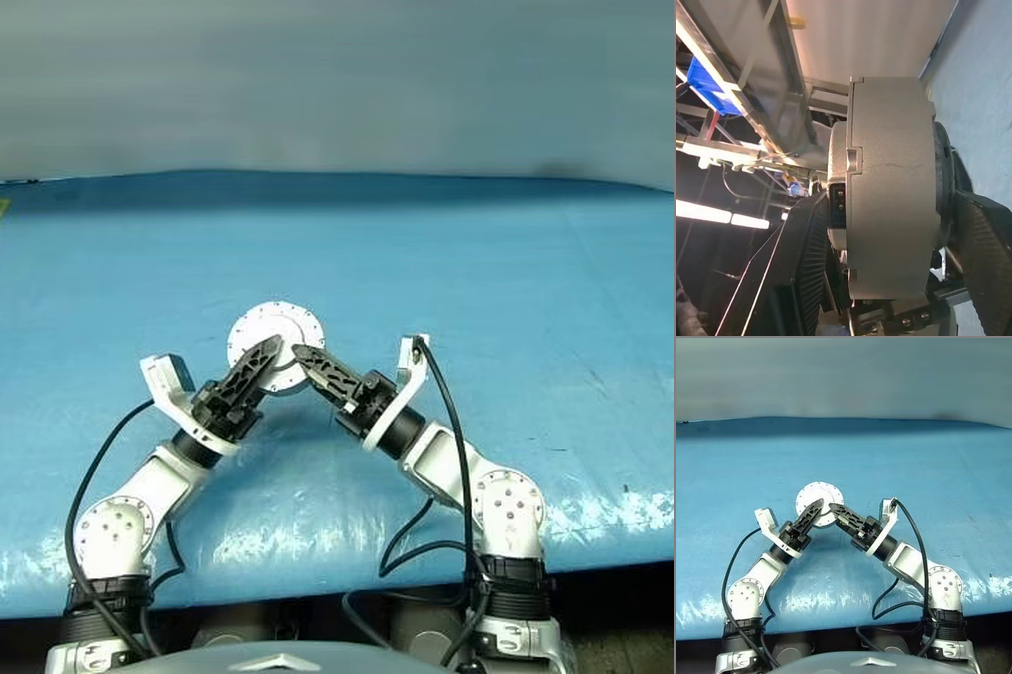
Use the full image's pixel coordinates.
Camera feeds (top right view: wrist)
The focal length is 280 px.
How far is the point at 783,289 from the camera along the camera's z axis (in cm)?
6.2

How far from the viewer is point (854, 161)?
90 millimetres

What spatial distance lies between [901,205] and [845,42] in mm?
914

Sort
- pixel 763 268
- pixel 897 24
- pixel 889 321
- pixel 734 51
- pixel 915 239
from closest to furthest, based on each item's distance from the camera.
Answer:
pixel 763 268 → pixel 915 239 → pixel 889 321 → pixel 734 51 → pixel 897 24

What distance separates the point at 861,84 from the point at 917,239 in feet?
0.200

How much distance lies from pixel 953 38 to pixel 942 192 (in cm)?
61.3

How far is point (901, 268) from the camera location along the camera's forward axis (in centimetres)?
9.3

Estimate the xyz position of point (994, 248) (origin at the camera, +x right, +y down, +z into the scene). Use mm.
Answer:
(38, 21, 68)

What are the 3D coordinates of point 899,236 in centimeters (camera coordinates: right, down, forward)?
(1.8, 2.2, 8.7)

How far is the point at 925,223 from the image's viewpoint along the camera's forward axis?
0.085 metres

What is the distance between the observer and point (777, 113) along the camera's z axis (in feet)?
2.957

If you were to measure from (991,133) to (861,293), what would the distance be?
27.7cm

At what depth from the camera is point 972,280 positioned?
0.080 meters

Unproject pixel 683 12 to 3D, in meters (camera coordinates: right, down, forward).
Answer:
(-0.216, -0.210, 0.379)

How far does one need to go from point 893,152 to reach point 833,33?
2.902 ft

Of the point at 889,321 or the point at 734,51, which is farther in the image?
the point at 734,51

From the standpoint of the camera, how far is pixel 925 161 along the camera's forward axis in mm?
86

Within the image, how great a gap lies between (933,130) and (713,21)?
0.472 metres

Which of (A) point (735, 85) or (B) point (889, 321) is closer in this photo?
(B) point (889, 321)

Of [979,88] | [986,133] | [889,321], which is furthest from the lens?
[979,88]

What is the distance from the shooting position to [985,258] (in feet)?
0.240

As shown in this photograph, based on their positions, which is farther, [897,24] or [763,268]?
[897,24]

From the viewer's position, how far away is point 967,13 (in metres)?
0.519
